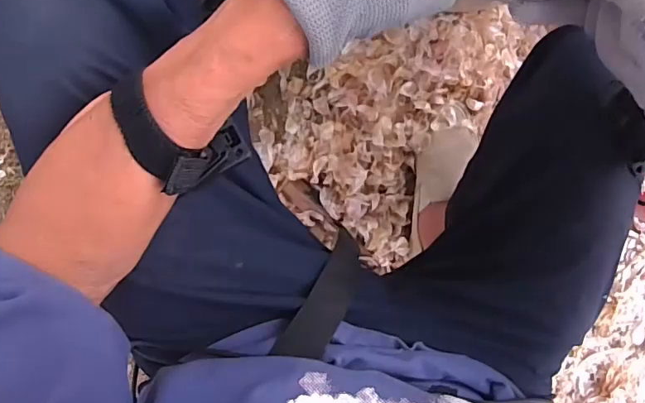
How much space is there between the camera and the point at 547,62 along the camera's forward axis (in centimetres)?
39.6

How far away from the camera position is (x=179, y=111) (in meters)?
0.240

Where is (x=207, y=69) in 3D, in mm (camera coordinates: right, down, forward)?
(-54, -61, 230)

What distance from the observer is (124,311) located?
0.352 metres

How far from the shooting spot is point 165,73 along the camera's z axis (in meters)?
0.237

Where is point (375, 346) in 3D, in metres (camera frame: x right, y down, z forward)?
(0.041, 0.115, 0.389)

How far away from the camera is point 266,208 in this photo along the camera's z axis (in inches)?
15.72

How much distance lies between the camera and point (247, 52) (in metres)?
0.226

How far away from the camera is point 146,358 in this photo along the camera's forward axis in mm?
397

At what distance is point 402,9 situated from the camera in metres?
0.226

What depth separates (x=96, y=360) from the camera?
9.42 inches

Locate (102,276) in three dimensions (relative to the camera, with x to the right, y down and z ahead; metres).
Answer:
(-0.128, 0.047, 0.278)
